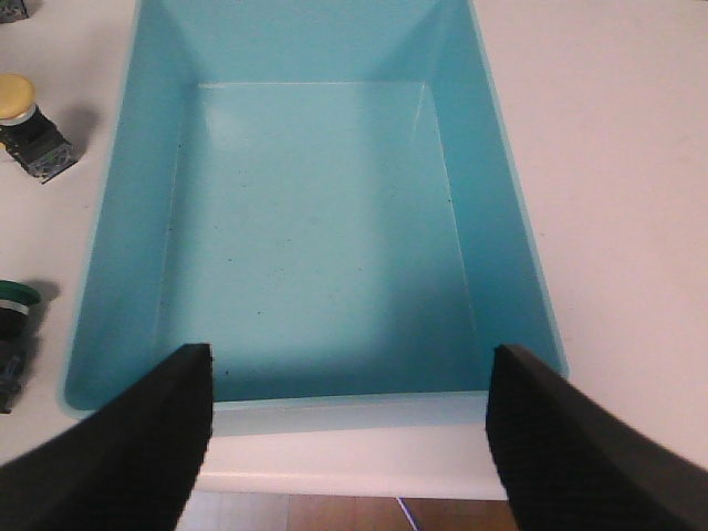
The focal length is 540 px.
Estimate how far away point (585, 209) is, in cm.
44.1
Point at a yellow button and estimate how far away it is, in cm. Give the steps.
Pixel: (16, 87)
Edge pixels: (17, 75), (17, 116)
Span in the image = 116 - 75 = 41 px
True span ~ 2.9 cm
Distance from the camera = focal length * true span / span in the image = 540 * 2.9 / 41 = 38.2 cm
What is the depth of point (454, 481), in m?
0.336
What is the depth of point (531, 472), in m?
0.095
